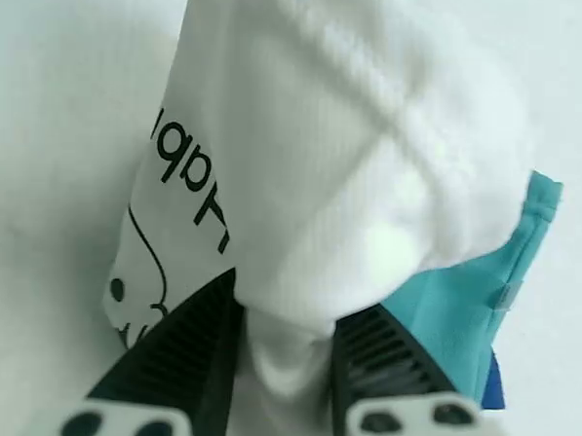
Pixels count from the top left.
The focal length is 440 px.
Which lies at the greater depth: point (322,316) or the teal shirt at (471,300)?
Farther: the teal shirt at (471,300)

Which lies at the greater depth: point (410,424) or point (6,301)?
Farther: point (6,301)

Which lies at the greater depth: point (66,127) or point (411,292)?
Farther: point (66,127)

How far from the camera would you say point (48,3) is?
Its depth is about 24.1 cm.

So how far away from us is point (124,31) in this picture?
Point (124,31) sits about 25.0 cm away.

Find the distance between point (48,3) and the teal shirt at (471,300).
About 26.5 cm apart.

